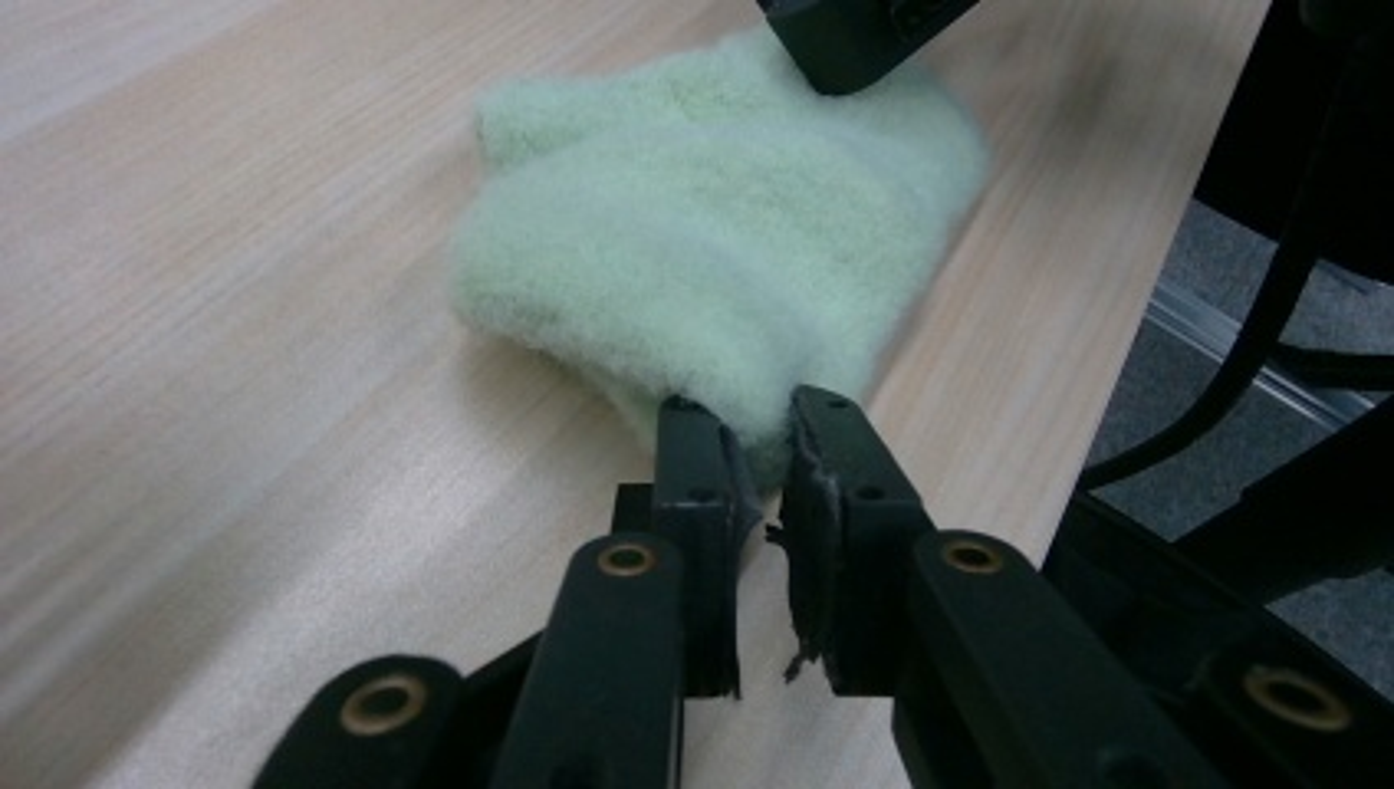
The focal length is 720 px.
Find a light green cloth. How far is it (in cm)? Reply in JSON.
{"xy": [715, 215], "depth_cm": 10.3}
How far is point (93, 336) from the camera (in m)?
0.11
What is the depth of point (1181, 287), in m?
0.99
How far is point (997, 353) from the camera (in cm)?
14.5
